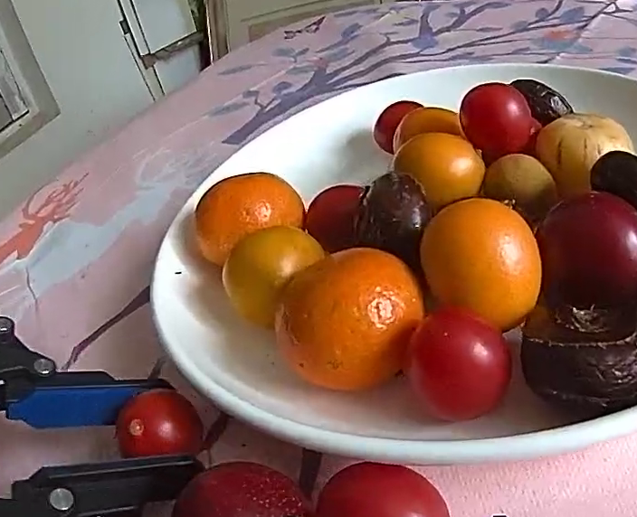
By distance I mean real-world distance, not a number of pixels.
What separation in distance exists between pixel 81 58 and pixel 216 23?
399 millimetres

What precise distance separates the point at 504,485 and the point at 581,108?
21.2 cm

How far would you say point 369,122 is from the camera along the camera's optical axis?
0.308 meters

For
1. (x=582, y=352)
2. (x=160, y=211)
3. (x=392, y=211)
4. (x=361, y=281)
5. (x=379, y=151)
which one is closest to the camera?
(x=582, y=352)

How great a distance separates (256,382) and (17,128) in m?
1.384

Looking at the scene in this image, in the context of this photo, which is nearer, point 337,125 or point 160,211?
point 337,125

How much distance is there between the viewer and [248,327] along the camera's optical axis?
0.209 metres

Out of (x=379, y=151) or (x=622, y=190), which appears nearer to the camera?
(x=622, y=190)

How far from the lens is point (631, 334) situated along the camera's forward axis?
12.3 cm

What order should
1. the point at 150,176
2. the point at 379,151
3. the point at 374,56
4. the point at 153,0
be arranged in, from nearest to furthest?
the point at 379,151 → the point at 150,176 → the point at 374,56 → the point at 153,0

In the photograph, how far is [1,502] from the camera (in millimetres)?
122

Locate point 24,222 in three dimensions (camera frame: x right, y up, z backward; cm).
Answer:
(-25.3, 4.4, -43.6)

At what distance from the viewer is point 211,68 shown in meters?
0.658

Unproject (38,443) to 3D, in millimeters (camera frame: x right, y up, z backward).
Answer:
(-125, -72, -212)

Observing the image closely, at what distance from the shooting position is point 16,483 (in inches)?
5.28

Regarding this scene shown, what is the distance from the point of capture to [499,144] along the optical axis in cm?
21.6

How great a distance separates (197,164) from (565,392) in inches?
12.92

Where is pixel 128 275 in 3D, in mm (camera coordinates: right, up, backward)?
(-106, -5, -301)

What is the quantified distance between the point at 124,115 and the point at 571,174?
4.791ft

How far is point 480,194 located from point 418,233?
0.177 ft

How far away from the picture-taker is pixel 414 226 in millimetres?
180

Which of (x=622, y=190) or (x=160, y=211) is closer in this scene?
(x=622, y=190)

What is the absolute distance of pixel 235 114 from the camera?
47.3cm
